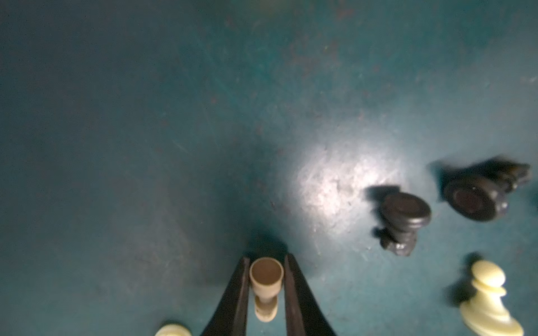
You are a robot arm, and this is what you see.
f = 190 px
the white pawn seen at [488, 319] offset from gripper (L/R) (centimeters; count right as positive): 10.9
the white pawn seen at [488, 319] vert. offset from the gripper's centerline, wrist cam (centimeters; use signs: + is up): -1.7
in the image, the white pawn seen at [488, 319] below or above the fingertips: below
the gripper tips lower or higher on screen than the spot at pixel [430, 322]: higher
